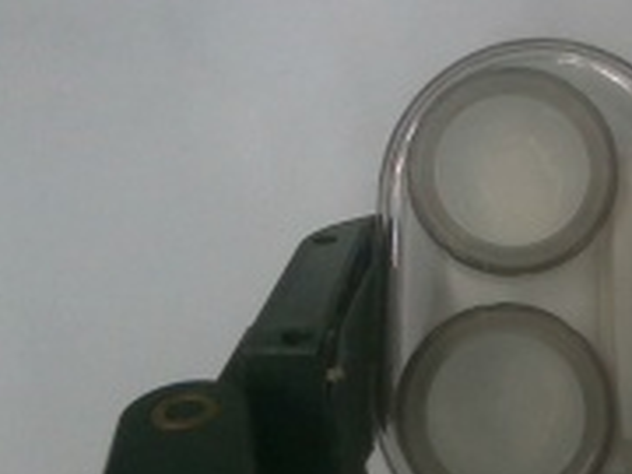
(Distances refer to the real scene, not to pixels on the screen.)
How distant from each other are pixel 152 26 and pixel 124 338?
0.063 metres

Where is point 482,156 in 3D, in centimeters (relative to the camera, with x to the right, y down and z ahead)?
(1.8, -0.9, 7.9)

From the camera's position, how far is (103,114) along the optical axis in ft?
0.531

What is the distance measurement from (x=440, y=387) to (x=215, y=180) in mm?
87

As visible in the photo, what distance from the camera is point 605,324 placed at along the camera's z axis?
73mm

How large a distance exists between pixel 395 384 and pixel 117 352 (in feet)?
0.277

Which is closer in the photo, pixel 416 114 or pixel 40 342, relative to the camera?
pixel 416 114

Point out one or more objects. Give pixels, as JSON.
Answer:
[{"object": "clear oval case", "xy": [542, 296]}]

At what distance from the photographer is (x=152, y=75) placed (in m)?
0.161

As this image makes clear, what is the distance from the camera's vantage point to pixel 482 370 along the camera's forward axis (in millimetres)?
76

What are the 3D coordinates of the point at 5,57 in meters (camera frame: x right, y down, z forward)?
(-0.062, -0.036, 0.169)

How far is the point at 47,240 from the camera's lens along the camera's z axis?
16.1 centimetres

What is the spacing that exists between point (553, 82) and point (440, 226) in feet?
0.063

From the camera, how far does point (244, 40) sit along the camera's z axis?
0.517 feet

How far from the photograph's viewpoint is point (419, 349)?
0.259ft

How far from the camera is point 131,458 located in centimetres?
6.6

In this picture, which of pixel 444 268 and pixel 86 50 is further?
pixel 86 50

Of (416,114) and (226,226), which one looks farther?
(226,226)
